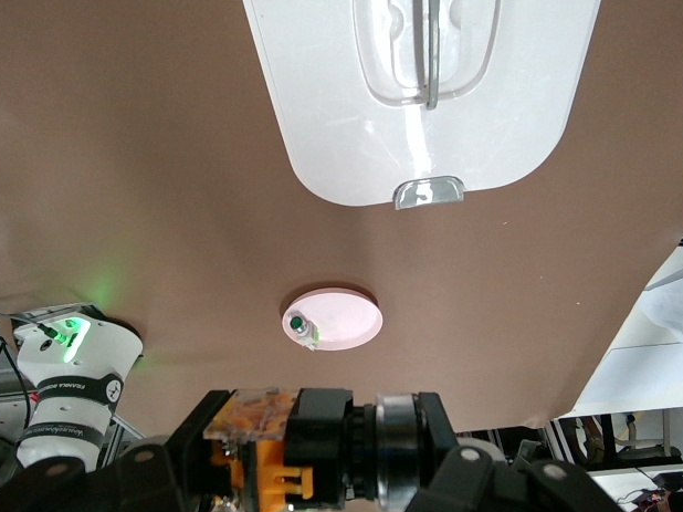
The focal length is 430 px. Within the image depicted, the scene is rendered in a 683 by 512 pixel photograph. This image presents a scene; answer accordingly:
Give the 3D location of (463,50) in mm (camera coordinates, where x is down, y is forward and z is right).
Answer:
(-149, 308, 88)

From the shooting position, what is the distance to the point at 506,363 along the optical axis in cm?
95.9

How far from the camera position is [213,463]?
132 millimetres

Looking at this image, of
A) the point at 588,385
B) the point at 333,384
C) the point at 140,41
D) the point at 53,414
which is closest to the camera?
the point at 140,41

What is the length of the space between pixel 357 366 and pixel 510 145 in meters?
0.680

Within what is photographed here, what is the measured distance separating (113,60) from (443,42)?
34.9cm

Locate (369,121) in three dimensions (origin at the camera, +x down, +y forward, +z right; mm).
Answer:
(-108, 344, 23)

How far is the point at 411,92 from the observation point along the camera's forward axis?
32.9 centimetres

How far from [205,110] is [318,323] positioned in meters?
0.443

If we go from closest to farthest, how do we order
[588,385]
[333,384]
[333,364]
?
1. [333,364]
2. [333,384]
3. [588,385]

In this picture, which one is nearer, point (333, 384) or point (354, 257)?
point (354, 257)

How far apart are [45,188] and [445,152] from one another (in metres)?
0.520

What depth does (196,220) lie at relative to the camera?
618 mm

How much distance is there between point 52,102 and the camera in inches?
19.04

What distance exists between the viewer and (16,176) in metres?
0.554

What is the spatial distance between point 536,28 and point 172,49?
1.145 ft

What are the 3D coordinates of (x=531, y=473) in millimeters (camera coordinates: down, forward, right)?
(54, 103, 47)

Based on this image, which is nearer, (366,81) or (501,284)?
(366,81)

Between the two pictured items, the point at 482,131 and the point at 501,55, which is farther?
the point at 482,131

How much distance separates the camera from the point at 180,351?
874mm

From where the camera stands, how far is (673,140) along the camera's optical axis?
544 millimetres

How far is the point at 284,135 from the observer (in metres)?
0.353

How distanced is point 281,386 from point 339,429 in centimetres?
92.7
